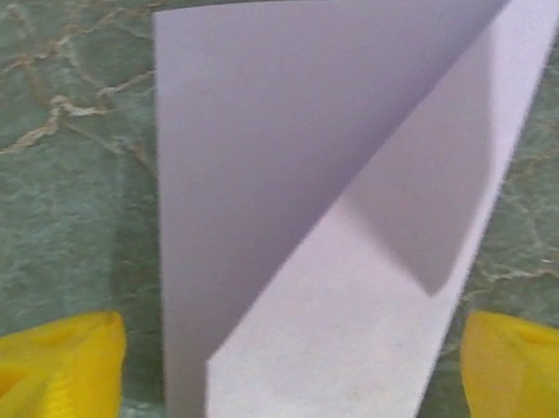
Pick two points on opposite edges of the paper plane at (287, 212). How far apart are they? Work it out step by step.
Real span ≈ 7.3 cm
Edge pixels: (160, 216), (492, 207)
Apparent span = √((492 - 160)² + (216 - 207)²) = 332 px
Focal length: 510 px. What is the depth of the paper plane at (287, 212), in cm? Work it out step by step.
Distance from the camera = focal length × real span / apparent span = 510 × 7.3 / 332 = 11.2 cm
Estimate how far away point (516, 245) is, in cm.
10.5
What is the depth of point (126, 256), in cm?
11.7
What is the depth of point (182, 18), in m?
0.121
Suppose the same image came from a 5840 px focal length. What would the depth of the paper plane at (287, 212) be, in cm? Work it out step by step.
Distance from the camera = focal length × real span / apparent span = 5840 × 7.3 / 332 = 128.4 cm
